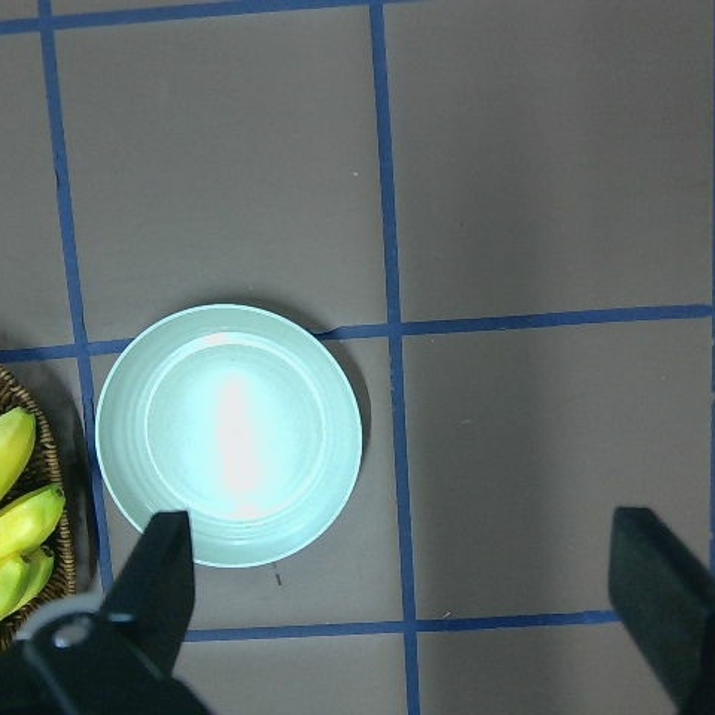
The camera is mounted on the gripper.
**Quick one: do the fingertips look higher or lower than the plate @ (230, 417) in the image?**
lower

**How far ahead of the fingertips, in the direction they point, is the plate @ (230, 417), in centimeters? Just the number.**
35.7

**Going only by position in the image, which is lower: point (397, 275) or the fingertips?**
the fingertips

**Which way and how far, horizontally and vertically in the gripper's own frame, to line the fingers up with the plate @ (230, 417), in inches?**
4.4 to the left and 3.3 down

